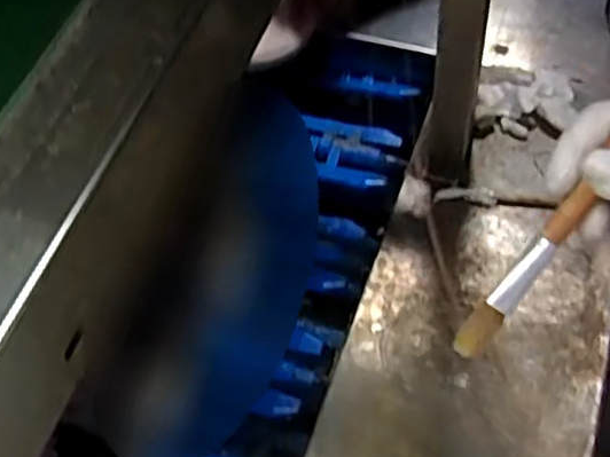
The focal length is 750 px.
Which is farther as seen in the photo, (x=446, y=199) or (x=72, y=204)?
(x=446, y=199)

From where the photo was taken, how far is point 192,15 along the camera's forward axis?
40.7 centimetres

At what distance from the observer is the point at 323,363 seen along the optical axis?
74.8 centimetres

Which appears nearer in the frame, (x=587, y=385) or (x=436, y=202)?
(x=587, y=385)

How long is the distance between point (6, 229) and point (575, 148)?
0.26m

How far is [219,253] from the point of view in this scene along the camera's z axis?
2.665 ft

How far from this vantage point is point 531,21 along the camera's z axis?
904 millimetres

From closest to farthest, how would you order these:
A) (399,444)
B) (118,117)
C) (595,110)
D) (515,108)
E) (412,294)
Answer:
(595,110) → (118,117) → (399,444) → (412,294) → (515,108)

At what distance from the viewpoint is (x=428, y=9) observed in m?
0.91

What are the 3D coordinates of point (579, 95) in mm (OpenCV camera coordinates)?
(311, -151, 833)

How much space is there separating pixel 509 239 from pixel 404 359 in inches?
6.81

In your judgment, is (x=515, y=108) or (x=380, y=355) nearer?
(x=380, y=355)

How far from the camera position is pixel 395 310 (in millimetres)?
725

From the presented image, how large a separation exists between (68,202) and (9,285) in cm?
4.6

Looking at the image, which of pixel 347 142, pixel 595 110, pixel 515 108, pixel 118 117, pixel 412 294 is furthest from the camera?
pixel 347 142

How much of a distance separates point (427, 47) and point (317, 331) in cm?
39.0

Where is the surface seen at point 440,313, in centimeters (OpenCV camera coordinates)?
(13.2, 8.2, 71.8)

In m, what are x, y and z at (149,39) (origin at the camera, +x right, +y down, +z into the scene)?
(-0.080, -0.098, 0.396)

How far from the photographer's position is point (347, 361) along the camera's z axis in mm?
699

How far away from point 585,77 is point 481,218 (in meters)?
0.23

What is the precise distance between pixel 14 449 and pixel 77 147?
0.14 m

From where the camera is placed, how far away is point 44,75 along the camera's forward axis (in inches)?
16.03

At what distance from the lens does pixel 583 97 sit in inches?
33.11
